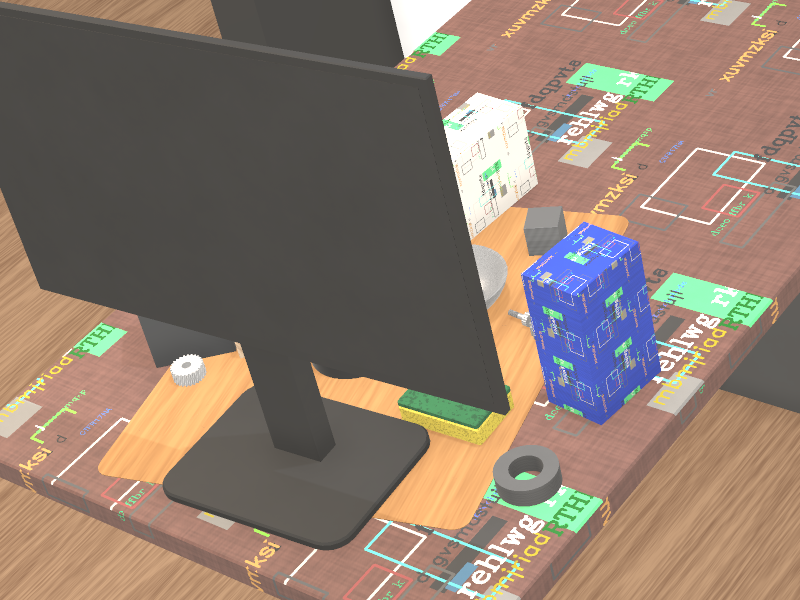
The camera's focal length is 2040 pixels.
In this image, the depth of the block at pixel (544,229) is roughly 2.08 m.
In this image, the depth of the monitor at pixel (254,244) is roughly 1.73 m.
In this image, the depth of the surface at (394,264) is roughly 1.64 m.
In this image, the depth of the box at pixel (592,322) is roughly 1.82 m.
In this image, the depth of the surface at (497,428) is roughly 1.91 m.
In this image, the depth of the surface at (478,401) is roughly 1.69 m.
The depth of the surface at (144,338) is 2.14 m.
